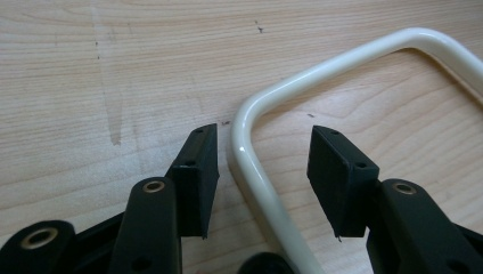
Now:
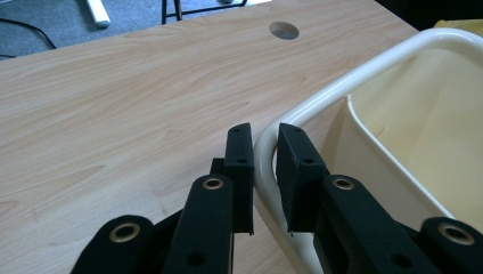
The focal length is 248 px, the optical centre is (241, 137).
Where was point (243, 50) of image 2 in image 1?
out of view
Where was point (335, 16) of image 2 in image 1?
out of view
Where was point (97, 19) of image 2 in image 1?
out of view
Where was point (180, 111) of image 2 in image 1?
out of view
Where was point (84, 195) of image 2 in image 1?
out of view
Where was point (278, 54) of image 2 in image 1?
out of view
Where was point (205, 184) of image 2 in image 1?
on the gripper
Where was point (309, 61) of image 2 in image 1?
out of view
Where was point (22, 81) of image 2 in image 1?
out of view
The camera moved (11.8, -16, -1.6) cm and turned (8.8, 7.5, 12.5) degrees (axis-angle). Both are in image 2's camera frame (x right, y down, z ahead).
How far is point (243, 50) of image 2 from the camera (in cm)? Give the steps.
Match in image 1: out of view, so can't triangulate
Depth by eye ≈ 36.5 cm
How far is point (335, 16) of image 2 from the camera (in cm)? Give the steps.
Match in image 1: out of view, so can't triangulate
Depth by eye ≈ 45.1 cm
